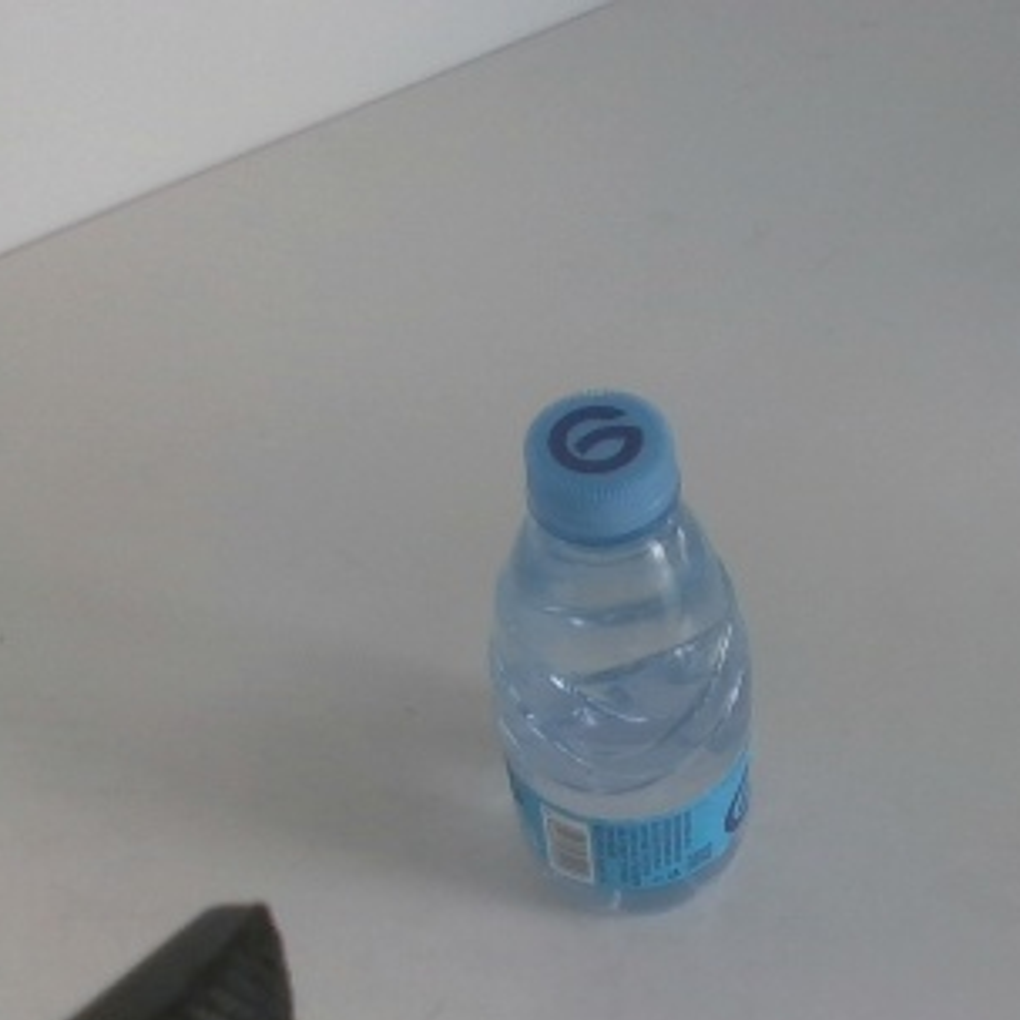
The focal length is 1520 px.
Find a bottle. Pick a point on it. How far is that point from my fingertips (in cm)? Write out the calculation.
Where the fingertips would meet: pixel (785, 975), depth ~ 11.9 cm
Bottle: pixel (622, 672), depth ~ 33.8 cm
Forward = object depth - fingertip depth = 33.8 - 11.9 = 21.9 cm
Right of the fingertips ~ -3.0 cm
Down from the fingertips ~ -1.5 cm
Distance = sqrt(forward**2 + right**2 + down**2) = sqrt(21.9**2 + (-3.0)**2 + (-1.5)**2) = 22.2 cm
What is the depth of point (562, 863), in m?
0.410
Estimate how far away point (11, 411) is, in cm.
54.5
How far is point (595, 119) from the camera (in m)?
0.656
